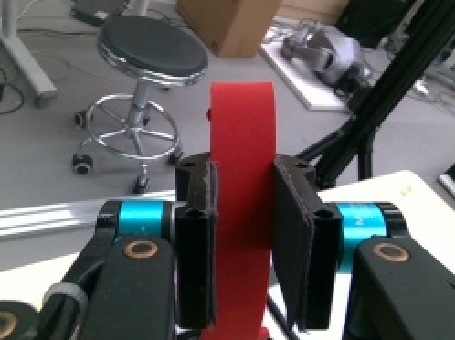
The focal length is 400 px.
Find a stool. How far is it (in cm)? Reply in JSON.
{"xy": [147, 48], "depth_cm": 108.1}
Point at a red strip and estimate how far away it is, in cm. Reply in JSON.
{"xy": [242, 101], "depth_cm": 10.4}
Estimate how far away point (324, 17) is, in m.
3.022
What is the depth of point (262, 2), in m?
2.095
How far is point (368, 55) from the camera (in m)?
3.128
